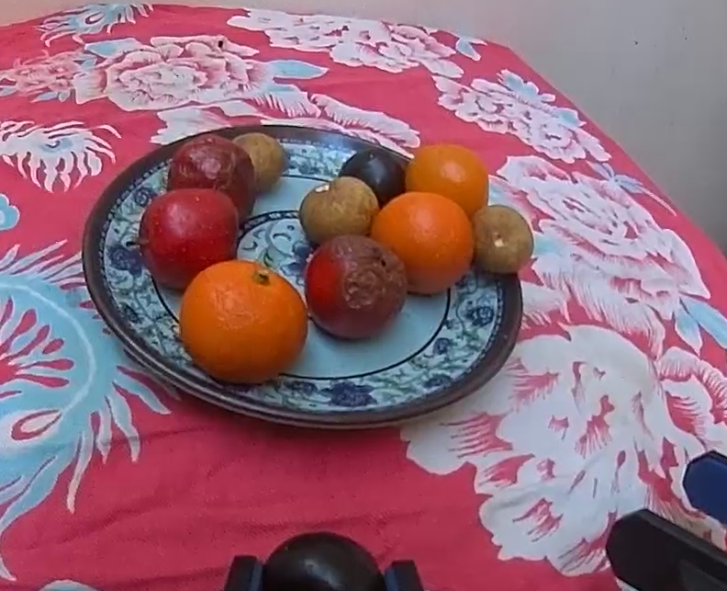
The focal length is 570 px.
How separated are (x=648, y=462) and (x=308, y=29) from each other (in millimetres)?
365

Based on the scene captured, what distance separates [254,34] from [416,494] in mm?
339

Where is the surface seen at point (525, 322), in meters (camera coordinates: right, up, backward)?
(0.061, -0.008, -0.206)

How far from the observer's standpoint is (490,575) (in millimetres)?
132

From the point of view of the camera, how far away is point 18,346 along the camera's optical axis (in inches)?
5.79

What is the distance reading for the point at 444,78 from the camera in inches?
15.14

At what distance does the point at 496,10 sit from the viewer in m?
0.470

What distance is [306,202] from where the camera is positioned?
0.634 ft

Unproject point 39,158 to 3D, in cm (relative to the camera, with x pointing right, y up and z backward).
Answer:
(-13.7, 6.8, -21.4)

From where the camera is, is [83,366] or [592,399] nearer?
[83,366]

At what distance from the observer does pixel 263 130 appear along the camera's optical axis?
9.12 inches

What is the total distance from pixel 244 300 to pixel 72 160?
138mm

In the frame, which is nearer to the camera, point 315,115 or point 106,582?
point 106,582

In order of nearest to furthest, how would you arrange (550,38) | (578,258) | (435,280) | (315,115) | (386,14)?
(435,280)
(578,258)
(315,115)
(386,14)
(550,38)

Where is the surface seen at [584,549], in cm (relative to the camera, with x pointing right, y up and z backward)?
(6.7, -7.1, -14.4)

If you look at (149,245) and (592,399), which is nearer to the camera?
(149,245)

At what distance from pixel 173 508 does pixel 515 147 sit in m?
0.283

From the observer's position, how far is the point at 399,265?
16.5cm

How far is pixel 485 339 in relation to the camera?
181 millimetres

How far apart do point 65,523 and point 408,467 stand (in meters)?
0.093

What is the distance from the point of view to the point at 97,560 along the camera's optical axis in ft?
0.361

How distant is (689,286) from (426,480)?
8.39 inches

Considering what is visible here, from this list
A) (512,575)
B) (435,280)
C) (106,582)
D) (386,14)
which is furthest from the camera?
(386,14)
